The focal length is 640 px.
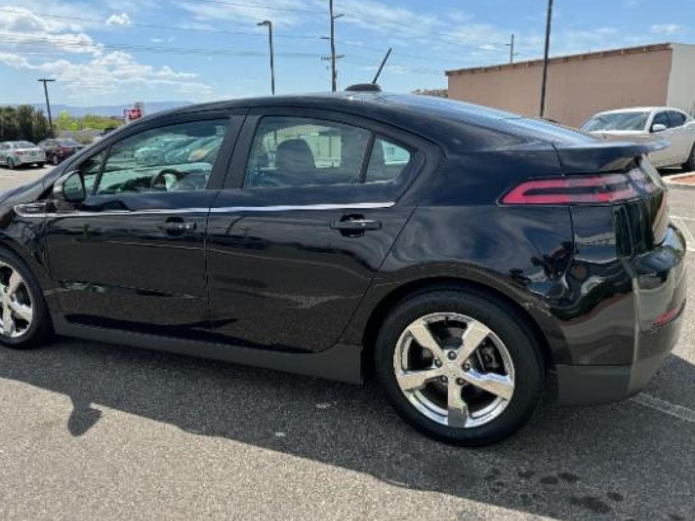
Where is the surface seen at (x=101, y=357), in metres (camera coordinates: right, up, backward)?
(-1.59, -0.63, -4.05)

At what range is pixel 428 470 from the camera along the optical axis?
108 inches

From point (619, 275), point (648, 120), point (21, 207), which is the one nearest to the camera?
point (619, 275)

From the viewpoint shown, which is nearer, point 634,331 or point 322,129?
point 634,331

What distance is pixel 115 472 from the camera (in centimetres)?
276

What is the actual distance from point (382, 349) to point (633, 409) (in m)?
1.34

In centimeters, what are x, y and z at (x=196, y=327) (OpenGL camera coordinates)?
(-82, -36, -343)

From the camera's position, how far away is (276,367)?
3276 mm

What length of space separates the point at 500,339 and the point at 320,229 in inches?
37.1

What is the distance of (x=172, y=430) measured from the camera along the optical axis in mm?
3111

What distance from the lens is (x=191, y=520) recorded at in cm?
243

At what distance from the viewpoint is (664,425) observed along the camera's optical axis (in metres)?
3.08

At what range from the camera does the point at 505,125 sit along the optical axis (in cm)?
303

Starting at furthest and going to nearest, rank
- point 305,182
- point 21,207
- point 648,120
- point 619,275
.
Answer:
point 648,120 → point 21,207 → point 305,182 → point 619,275

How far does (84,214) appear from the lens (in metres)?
3.68

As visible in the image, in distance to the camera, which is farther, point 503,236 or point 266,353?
point 266,353

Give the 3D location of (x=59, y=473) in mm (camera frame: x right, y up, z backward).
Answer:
(-1265, -935, -2739)

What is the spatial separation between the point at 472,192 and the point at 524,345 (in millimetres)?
678

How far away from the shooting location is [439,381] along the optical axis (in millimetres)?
2979

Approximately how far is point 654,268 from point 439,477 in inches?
49.2

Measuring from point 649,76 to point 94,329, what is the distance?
23.8 meters

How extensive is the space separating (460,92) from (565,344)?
30.0 m

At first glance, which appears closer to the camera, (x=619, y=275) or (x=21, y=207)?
(x=619, y=275)
